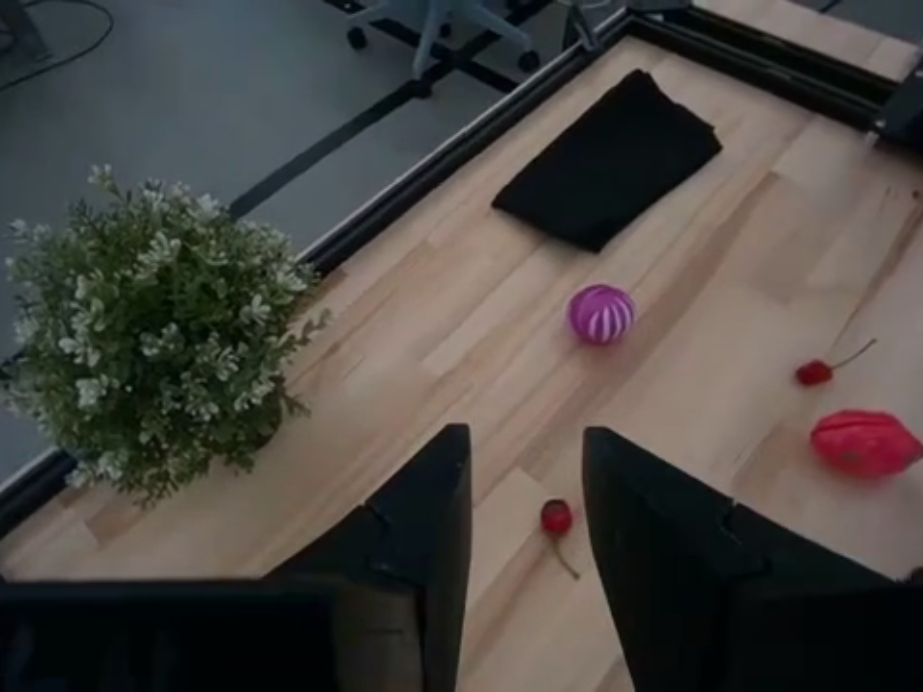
In 3D, how far are the fingertips from the ball at (600,308)? 15.9 inches
